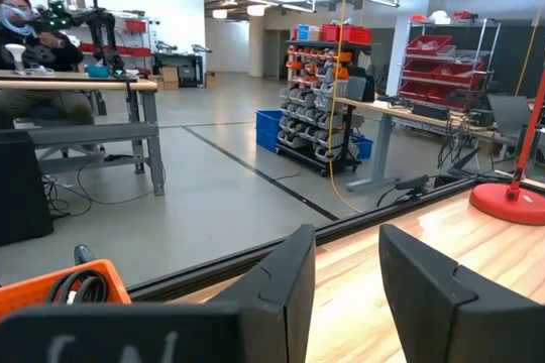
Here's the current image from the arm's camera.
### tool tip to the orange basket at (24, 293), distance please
around 27.0 centimetres

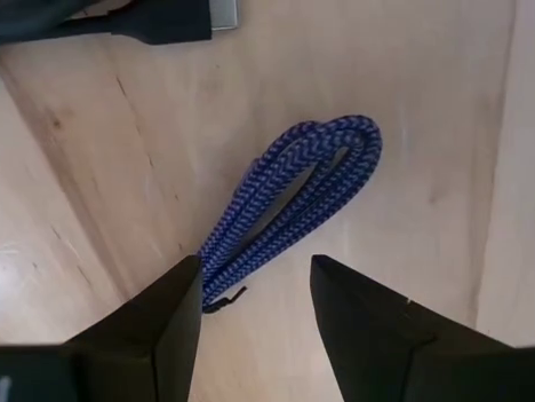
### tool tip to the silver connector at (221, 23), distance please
around 7.0 centimetres

